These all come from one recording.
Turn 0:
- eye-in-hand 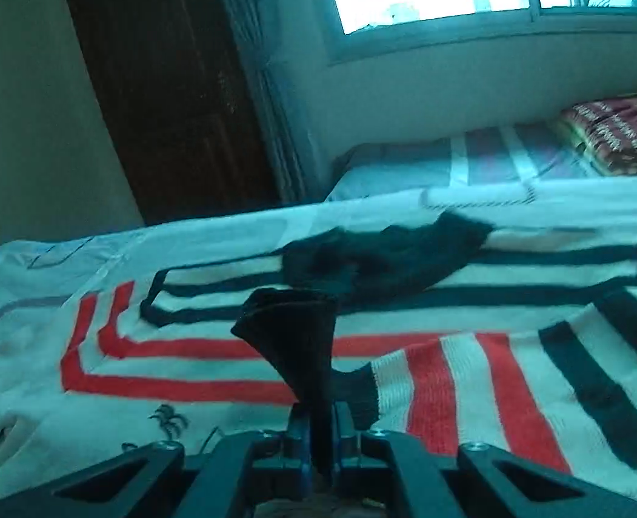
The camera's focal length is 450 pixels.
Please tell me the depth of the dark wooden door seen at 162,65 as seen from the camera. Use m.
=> The z-distance from the camera to the dark wooden door seen at 162,65 is 1.86 metres.
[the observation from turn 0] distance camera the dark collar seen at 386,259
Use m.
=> In camera coordinates, the dark collar seen at 386,259 has a depth of 0.31 metres.
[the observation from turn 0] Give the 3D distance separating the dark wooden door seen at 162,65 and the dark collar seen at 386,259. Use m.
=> A straight line from the dark wooden door seen at 162,65 to the dark collar seen at 386,259 would be 1.96 metres long.
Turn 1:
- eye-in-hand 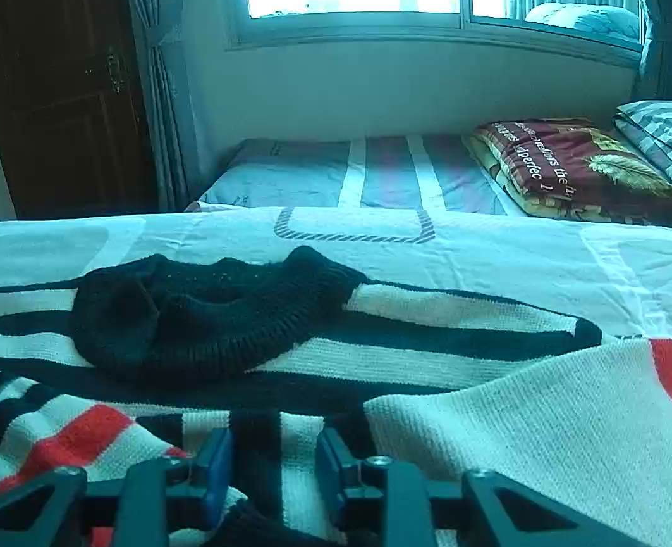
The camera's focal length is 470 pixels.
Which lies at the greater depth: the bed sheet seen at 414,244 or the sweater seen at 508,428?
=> Checking the bed sheet seen at 414,244 against the sweater seen at 508,428, the farther from the camera turns out to be the bed sheet.
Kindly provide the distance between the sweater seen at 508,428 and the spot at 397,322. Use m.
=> The sweater seen at 508,428 and the spot at 397,322 sit about 0.08 metres from each other.
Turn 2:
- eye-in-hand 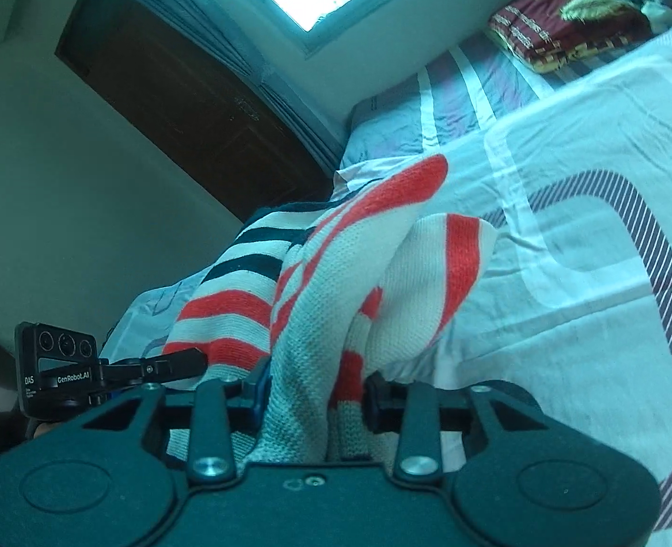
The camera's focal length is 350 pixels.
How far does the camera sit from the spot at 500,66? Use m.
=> The camera sees the spot at 500,66 at a depth of 1.02 metres.
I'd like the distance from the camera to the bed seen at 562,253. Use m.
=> The range from the camera to the bed seen at 562,253 is 0.22 metres.
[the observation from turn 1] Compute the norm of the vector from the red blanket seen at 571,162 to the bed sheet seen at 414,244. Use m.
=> The actual distance between the red blanket seen at 571,162 and the bed sheet seen at 414,244 is close to 0.99 metres.
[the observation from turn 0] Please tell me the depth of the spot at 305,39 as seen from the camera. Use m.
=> The depth of the spot at 305,39 is 1.69 metres.
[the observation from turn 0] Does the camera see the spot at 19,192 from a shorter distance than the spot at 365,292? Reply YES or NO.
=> NO
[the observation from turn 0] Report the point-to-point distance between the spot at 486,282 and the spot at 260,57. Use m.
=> The estimated distance from the spot at 260,57 to the spot at 486,282 is 1.63 metres.
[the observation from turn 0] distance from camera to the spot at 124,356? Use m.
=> The spot at 124,356 lies at roughly 0.30 metres from the camera.
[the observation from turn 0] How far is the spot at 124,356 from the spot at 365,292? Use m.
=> distance from the spot at 124,356 to the spot at 365,292 is roughly 0.18 metres
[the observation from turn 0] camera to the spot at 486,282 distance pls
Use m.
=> Along the camera's viewing axis, the spot at 486,282 is 0.27 metres out.
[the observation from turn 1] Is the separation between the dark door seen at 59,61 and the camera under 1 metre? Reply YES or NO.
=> NO
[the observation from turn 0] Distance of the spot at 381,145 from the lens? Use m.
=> The z-distance from the camera to the spot at 381,145 is 1.77 metres.
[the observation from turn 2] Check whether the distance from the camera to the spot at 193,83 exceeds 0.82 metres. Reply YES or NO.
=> YES
